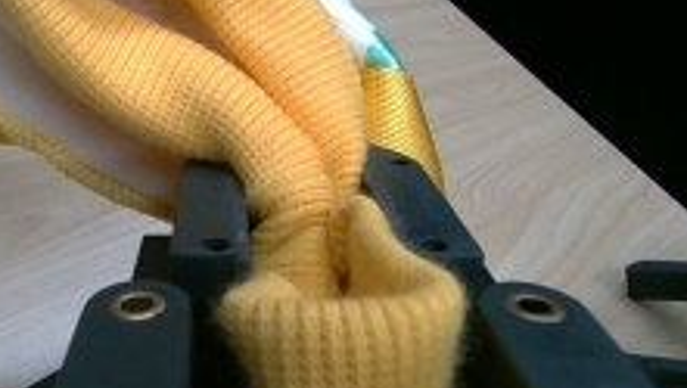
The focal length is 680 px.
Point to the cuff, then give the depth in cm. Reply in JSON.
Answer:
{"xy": [303, 194], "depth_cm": 9.3}

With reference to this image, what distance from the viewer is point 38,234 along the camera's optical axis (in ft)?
0.894

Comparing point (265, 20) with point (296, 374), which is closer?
point (296, 374)

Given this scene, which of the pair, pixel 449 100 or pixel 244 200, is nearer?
pixel 244 200

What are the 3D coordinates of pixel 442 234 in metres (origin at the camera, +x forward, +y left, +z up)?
(0.087, -0.012, -0.005)

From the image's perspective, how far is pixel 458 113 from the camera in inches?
18.98

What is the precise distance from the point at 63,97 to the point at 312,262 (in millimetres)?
48

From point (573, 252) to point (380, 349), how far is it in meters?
0.391

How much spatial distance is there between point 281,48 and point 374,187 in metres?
0.024

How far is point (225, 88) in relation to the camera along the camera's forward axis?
0.094 m

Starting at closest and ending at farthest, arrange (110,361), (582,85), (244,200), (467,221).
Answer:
(110,361)
(244,200)
(467,221)
(582,85)

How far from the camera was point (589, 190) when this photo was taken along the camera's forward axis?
1.599 ft

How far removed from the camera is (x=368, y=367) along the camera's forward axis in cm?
6.5

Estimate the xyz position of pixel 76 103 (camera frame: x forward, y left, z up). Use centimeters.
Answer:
(10.2, 4.2, 1.4)

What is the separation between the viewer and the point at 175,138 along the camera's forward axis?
0.316 feet

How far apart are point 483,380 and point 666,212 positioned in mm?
485

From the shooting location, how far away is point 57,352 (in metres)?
0.245

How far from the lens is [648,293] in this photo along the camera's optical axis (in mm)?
420
